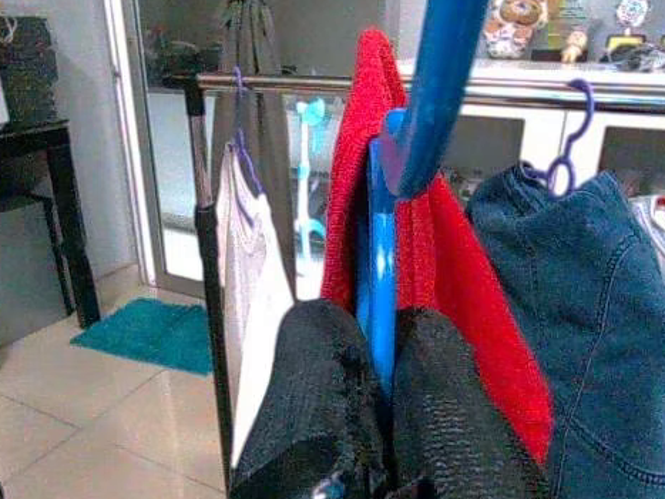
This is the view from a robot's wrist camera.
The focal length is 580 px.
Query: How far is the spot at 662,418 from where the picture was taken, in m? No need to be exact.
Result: 0.41
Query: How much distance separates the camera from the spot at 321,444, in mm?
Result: 60
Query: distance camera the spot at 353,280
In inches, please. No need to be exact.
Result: 4
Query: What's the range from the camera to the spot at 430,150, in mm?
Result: 64
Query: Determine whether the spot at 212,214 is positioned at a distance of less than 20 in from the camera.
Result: no
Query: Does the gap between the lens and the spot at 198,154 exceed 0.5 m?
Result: yes
